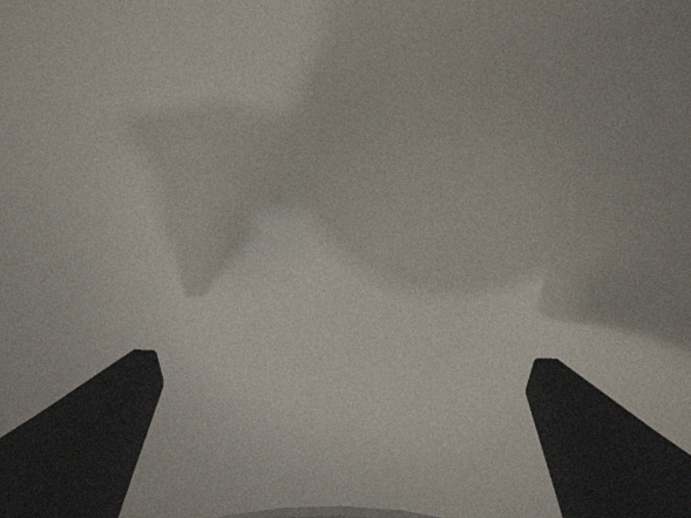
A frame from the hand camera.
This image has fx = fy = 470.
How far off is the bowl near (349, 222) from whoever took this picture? The depth is 10.4 cm.
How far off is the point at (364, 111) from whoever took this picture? The depth is 9.1 cm.
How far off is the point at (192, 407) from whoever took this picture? The depth is 13.2 cm.
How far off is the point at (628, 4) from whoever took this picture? The depth is 6.2 cm.
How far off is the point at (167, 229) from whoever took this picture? The depth is 10.5 cm.
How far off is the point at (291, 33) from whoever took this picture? The depth is 7.8 cm.
